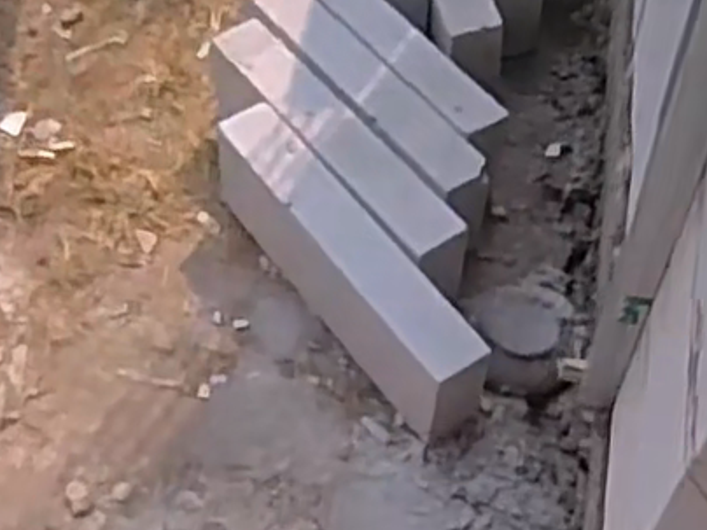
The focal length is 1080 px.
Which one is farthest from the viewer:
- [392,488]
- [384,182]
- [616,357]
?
[384,182]

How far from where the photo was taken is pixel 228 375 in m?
1.688

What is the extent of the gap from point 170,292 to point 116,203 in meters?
0.229

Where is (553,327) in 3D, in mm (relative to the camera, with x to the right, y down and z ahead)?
(314, 100, 1689)

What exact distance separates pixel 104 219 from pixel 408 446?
2.257 ft

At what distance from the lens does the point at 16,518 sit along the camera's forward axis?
1.532 metres

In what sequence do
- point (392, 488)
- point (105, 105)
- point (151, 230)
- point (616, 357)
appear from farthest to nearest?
point (105, 105) → point (151, 230) → point (392, 488) → point (616, 357)

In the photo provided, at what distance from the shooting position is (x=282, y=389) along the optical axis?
167.5cm

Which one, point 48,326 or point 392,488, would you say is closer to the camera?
point 392,488

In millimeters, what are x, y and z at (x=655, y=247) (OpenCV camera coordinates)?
(274, -15, 984)

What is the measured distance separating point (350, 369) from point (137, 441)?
1.139 ft

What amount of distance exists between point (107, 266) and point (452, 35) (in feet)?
2.329

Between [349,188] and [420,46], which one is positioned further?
[420,46]

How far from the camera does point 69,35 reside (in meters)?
2.177

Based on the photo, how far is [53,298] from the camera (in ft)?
5.870

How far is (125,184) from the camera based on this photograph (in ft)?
6.364

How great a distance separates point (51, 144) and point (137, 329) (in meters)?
0.460

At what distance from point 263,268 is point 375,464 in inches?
15.86

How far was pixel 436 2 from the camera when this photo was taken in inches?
75.81

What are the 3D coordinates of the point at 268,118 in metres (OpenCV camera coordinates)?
(-0.137, -0.235, 1.770)

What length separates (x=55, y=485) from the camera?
1.570 metres

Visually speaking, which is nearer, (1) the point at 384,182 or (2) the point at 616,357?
(2) the point at 616,357

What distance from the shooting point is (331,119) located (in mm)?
1778
